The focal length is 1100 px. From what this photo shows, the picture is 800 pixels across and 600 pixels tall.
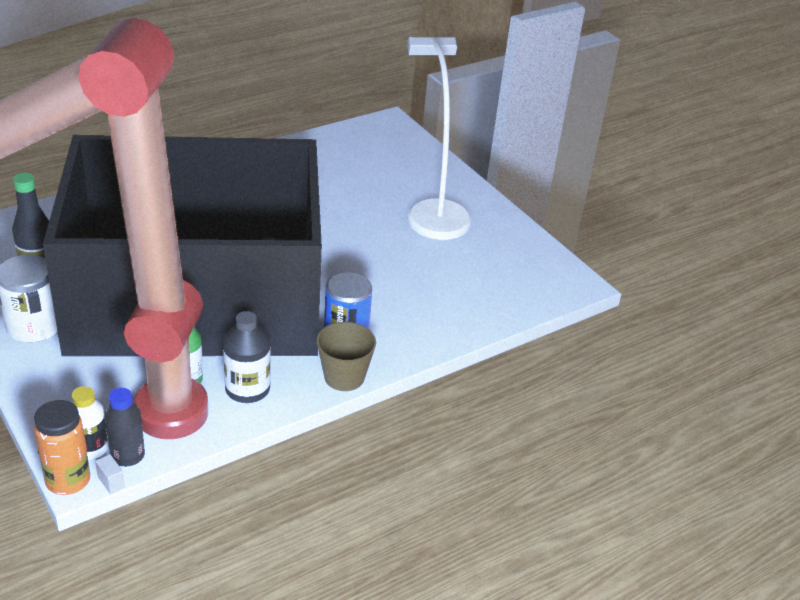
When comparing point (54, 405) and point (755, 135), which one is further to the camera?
point (755, 135)

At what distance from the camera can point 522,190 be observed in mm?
2856

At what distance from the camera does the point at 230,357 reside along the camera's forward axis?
63.63 inches

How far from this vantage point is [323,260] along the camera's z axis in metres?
1.95

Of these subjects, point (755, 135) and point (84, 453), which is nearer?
point (84, 453)

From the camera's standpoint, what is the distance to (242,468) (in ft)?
8.74

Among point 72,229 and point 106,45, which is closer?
point 106,45

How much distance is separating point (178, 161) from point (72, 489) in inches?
23.79

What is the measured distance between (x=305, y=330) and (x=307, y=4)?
10.696 feet

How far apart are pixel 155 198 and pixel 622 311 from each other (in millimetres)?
2117

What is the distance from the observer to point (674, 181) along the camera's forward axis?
3819 mm

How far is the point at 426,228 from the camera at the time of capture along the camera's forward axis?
6.635 feet

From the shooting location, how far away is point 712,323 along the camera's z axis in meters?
3.23

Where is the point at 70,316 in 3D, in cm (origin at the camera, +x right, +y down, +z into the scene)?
(-50.0, 2.5, 166.5)

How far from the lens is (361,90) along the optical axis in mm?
4153

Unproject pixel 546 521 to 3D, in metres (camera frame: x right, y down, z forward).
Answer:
(0.348, 0.526, 2.607)

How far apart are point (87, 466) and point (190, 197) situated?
56.3 cm

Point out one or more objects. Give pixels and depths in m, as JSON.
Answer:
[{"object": "jar", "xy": [62, 447], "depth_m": 1.440}, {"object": "bottle", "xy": [91, 421], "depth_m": 1.514}]
